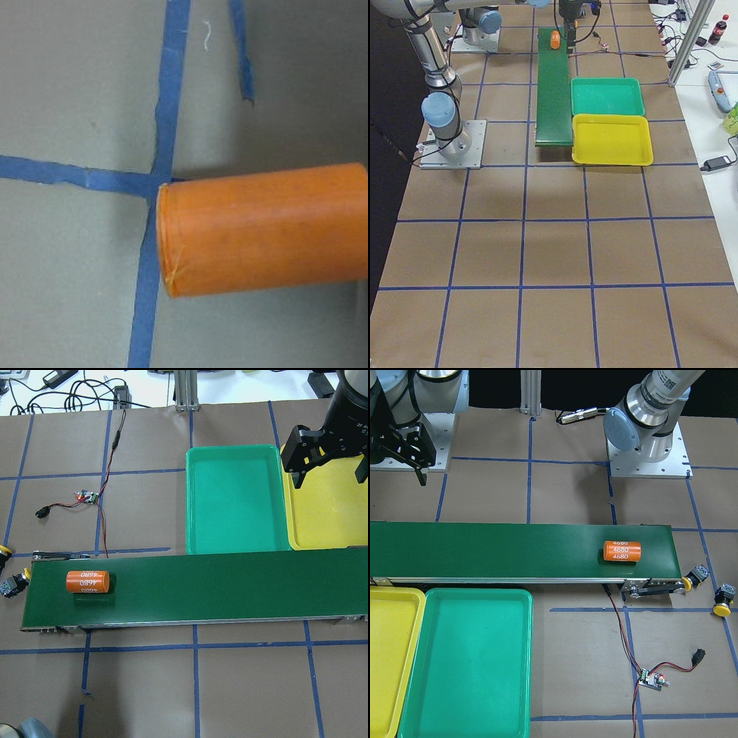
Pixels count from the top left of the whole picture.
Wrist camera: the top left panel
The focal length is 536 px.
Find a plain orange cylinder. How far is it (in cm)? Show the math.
Pixel: (270, 229)
Edges: (263, 172), (274, 287)
Size in pixels = sqrt((274 - 263)^2 + (287 - 172)^2) = 116 px
True size ≈ 4.4 cm
Distance from the camera = focal length * true size / size in pixels = 536 * 4.4 / 116 = 20.3 cm
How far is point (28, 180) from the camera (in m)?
0.236
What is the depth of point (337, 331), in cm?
24.3
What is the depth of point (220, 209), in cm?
19.6
